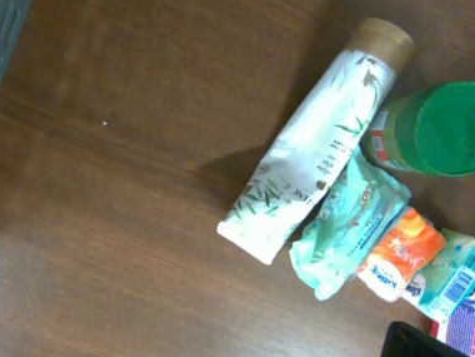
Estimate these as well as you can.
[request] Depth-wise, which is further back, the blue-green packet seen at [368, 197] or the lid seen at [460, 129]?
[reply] the blue-green packet
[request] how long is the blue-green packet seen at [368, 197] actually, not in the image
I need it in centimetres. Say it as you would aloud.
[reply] twelve centimetres
